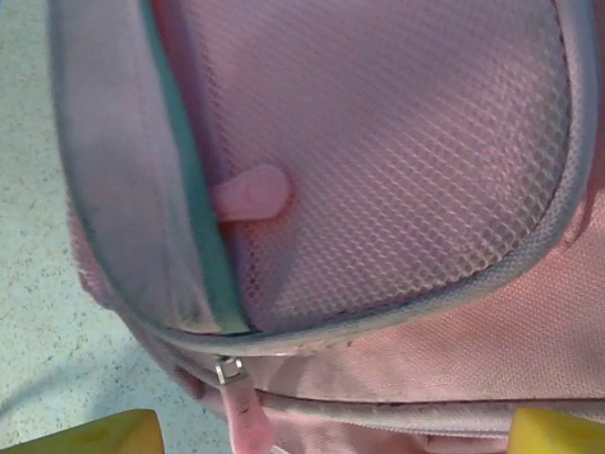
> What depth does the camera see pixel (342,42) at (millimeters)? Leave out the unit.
117
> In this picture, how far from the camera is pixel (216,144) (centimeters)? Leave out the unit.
13.7
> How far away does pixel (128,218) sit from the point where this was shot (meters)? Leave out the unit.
0.153
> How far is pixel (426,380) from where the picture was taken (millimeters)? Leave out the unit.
121
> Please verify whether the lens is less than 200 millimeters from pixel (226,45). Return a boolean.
True
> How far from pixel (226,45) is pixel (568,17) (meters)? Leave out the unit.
0.085
